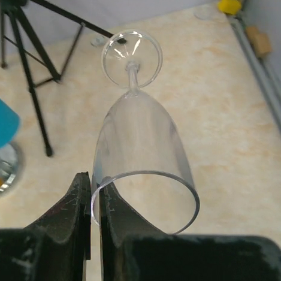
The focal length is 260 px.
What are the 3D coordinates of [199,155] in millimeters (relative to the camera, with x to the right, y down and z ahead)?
(120, 31, 557)

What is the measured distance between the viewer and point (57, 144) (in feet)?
1.943

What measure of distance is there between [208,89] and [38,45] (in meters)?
0.392

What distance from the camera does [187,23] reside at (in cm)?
71.0

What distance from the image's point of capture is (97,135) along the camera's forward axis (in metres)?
0.594

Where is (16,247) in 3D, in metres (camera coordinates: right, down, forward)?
(-0.015, 0.013, 0.030)

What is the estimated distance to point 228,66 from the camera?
2.106 feet

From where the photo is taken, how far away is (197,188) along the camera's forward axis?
53.0cm

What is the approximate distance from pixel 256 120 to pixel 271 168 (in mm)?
105

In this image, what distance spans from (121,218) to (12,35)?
72.0cm

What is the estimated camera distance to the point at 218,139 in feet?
1.867

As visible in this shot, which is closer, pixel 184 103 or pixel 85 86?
pixel 184 103

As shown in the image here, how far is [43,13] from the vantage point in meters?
0.647

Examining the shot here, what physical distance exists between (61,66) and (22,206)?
0.385 meters

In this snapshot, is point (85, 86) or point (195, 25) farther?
point (195, 25)

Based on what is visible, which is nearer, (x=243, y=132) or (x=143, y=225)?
(x=143, y=225)

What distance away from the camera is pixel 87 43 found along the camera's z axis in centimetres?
71.4

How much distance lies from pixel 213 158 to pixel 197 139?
0.170ft

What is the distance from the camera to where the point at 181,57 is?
2.182 ft

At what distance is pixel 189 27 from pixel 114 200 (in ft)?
2.271

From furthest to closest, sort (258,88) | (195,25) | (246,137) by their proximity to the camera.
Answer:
(195,25) → (258,88) → (246,137)

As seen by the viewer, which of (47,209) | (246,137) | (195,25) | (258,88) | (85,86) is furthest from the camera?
(195,25)

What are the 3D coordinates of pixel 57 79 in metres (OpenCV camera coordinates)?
(-0.212, -0.156, 0.637)
